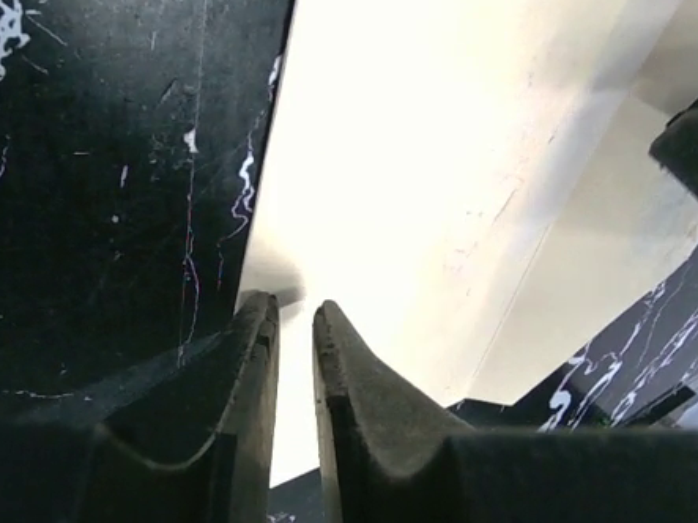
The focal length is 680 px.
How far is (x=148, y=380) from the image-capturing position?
0.144 metres

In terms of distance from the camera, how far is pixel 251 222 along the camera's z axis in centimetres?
13.4

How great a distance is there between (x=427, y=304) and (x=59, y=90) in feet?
0.414

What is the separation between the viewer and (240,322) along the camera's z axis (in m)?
0.124

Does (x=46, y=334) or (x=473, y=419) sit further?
(x=473, y=419)

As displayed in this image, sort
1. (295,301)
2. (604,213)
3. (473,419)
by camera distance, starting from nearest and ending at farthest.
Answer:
(295,301) < (604,213) < (473,419)

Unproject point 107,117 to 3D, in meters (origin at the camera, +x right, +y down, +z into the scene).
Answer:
(-0.036, -0.022, 0.100)

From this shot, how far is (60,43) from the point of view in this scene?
88 mm

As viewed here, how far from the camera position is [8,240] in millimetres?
102

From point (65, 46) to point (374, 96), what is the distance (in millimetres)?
60

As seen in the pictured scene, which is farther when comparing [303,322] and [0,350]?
[303,322]

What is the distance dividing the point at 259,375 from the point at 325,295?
5.6 centimetres

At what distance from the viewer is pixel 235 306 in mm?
147

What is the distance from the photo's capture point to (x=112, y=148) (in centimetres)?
10.4

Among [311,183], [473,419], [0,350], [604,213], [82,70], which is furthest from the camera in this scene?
[473,419]

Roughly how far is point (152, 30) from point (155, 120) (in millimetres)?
15

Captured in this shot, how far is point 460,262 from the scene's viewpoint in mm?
191

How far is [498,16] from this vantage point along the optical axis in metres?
0.136

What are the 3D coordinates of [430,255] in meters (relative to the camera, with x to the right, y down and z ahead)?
(0.021, -0.002, 0.180)

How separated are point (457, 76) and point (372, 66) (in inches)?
0.94

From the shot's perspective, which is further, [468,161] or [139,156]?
[468,161]

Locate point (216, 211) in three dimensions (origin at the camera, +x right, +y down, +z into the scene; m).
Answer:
(-0.025, -0.009, 0.126)

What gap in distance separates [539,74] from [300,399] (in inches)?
4.07
